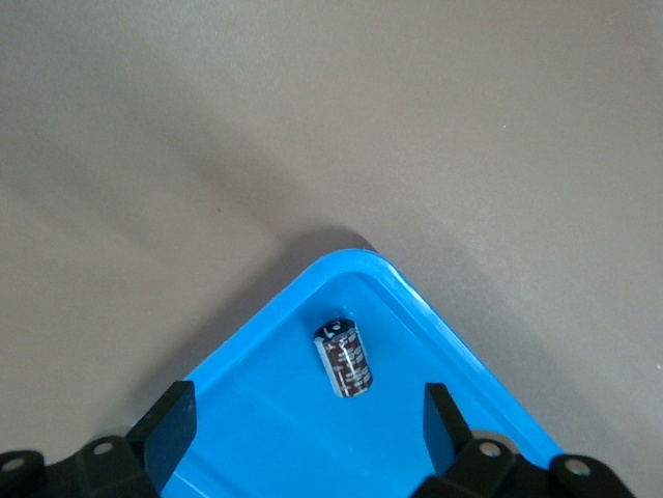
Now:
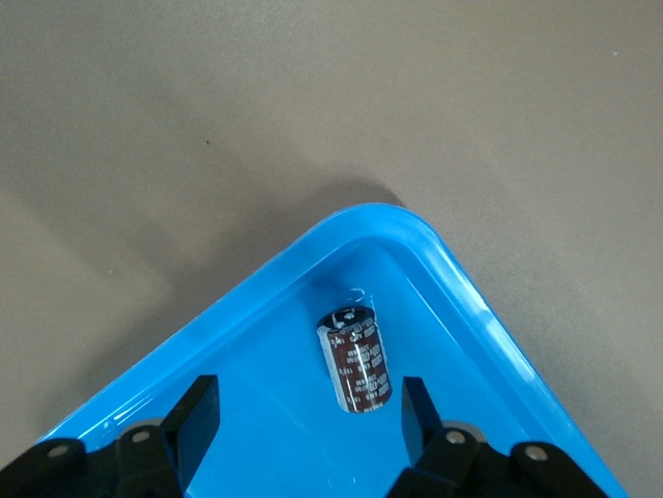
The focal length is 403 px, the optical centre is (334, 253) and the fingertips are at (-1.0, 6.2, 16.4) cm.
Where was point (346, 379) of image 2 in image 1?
[338, 374]
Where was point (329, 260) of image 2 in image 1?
[319, 290]
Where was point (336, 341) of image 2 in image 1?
[329, 347]
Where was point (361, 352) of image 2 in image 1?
[347, 353]
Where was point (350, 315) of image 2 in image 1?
[337, 327]
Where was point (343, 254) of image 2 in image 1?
[328, 282]
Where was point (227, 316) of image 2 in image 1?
[248, 339]
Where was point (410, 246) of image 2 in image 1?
[376, 276]
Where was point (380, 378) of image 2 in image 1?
[363, 370]
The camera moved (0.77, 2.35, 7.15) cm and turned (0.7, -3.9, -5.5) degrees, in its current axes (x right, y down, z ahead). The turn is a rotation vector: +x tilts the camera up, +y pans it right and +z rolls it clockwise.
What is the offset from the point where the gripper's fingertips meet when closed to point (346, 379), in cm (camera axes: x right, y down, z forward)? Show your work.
Same point in image 1: (338, 374)
Lens distortion: small
Corrected for the turn = (338, 374) rotated by (-0.7, 3.9, 5.5) degrees = (354, 381)
Disparity in x = 354 - 346 = 8 px, too small to triangulate
Estimated depth ≈ 19.5 cm
Right of the camera = (x - centre x) · depth / focal length = (346 - 334) · 19.5 / 403 = 0.6 cm
Down from the camera = (y - centre y) · depth / focal length = (379 - 253) · 19.5 / 403 = 6.1 cm
Offset = (right, down, depth) - fingertips = (0.6, 6.1, 19.5) - (-1.0, 6.2, 16.4) = (1.6, -0.1, 3.1) cm
Between the fingers? no
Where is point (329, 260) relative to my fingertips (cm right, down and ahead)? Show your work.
Same point in image 1: (319, 290)
Lens distortion: small
Corrected for the turn = (319, 290) rotated by (-0.7, 3.9, 5.5) degrees = (343, 295)
Disparity in y = 295 - 260 = 35 px
Pixels from centre = 295 - 253 = 42 px
Depth = (focal length · move down - pixels from centre · move ahead) / disparity = (403 · 2.35 - 42 · 7.15) / 35 = (947.05 - 300.3) / 35 = 646.75 / 35 = 18.5 cm
Right of the camera = (x - centre x) · depth / focal length = (329 - 334) · 18.5 / 403 = -0.2 cm
Down from the camera = (y - centre y) · depth / focal length = (260 - 253) · 18.5 / 403 = 0.3 cm
Offset = (right, down, depth) - fingertips = (-0.2, 0.3, 18.5) - (-1.0, 6.2, 16.4) = (0.8, -5.9, 2.1) cm
Between the fingers? no
